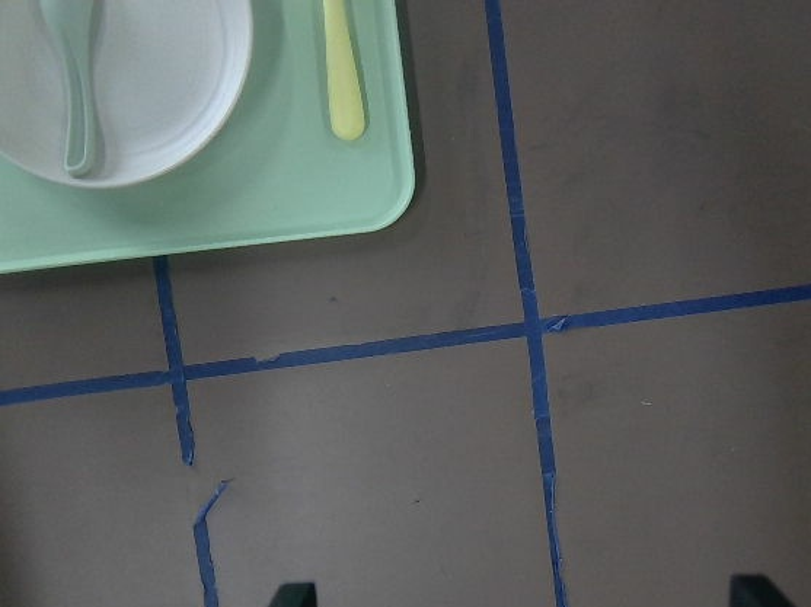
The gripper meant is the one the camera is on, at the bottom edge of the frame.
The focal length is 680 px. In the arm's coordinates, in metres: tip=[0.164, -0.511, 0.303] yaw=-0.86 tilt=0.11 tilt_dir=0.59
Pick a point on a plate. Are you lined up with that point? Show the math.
Plate: pixel (169, 57)
Where the gripper would land: (484, 435)
Offset right in the picture ≈ -0.204 m
Offset up in the picture ≈ 0.256 m
Picture right, in the arm's axes = (cos(yaw), sin(yaw)) = (cos(-0.86), sin(-0.86)) = (0.652, -0.758)
Picture up, in the arm's axes = (-sin(yaw), cos(yaw)) = (0.758, 0.652)
Move = offset right · picture right + offset up · picture up = -0.204 · (0.652, -0.758) + 0.256 · (0.758, 0.652) = (0.061, 0.322) m
Target = tip + move = (0.164, -0.511) + (0.061, 0.322) = (0.225, -0.189) m
Distance to move = √(0.061² + 0.322²) = 0.328 m
Lined up (within 0.02 m)? 0.328 ≥ 0.02, so no
